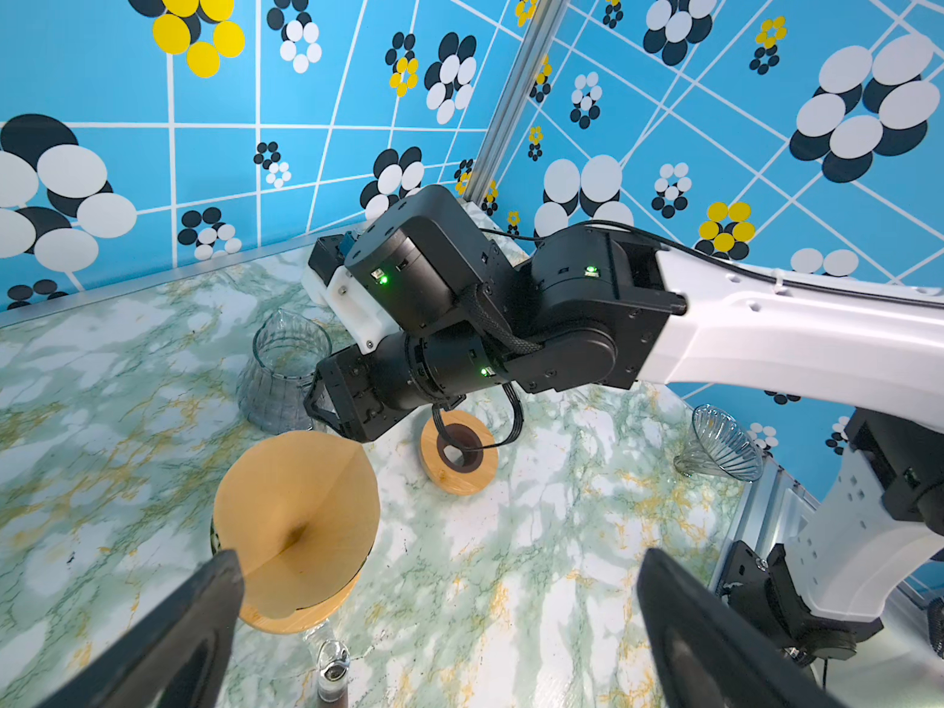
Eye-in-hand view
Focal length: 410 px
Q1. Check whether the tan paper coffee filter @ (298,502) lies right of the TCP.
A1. no

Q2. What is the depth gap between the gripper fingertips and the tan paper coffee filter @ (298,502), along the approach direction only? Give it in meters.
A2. ~0.146 m

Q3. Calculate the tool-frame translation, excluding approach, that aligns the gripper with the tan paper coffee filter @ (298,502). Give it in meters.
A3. left: 0.096 m; down: 0.139 m

